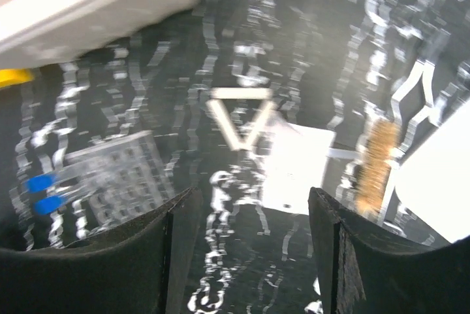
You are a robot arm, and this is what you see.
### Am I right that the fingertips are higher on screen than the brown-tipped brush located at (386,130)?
No.

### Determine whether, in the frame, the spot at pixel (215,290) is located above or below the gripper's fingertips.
The spot at pixel (215,290) appears below the gripper's fingertips in the frame.

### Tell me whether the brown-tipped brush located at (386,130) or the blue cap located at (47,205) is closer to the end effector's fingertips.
The brown-tipped brush is the closer one.

